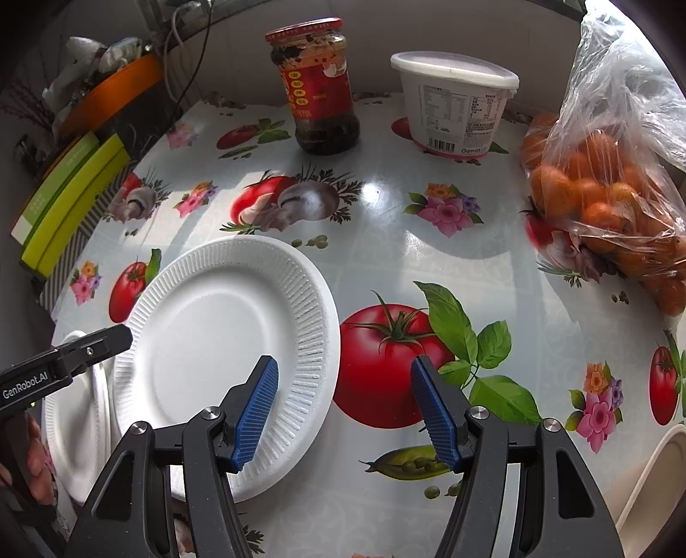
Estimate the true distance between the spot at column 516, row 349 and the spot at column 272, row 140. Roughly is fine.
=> About 32 centimetres.
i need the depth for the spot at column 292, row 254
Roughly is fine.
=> About 16 centimetres.
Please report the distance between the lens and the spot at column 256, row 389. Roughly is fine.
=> About 9 centimetres.
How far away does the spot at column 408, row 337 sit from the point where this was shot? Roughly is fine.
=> About 14 centimetres.
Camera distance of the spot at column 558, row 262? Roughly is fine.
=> About 14 centimetres.
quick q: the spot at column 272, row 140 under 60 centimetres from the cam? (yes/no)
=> Yes.
